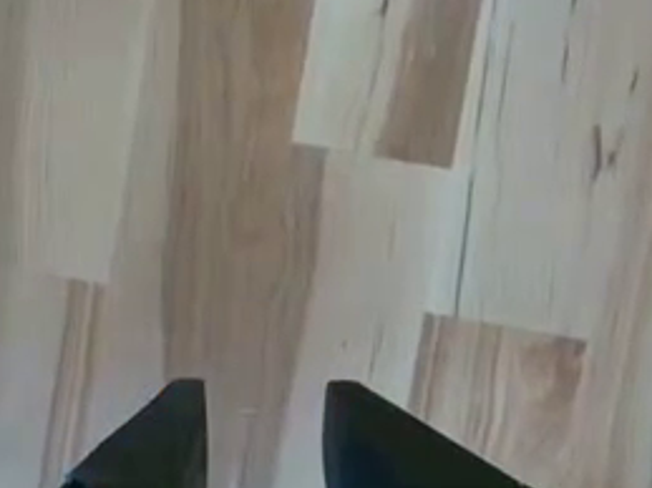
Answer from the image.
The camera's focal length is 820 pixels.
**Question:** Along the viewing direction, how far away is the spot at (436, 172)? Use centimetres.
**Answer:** 23 centimetres from the camera.

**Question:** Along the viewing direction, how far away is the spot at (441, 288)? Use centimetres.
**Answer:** The camera is 23 centimetres from the spot at (441, 288).

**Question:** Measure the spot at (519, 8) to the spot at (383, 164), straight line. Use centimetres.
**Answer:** ~5 centimetres

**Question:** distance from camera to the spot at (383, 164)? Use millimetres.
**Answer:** The depth is 232 millimetres.

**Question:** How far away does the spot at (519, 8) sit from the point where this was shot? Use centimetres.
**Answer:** Looks like 23 centimetres.

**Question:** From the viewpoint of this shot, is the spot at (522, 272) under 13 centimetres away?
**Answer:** nope

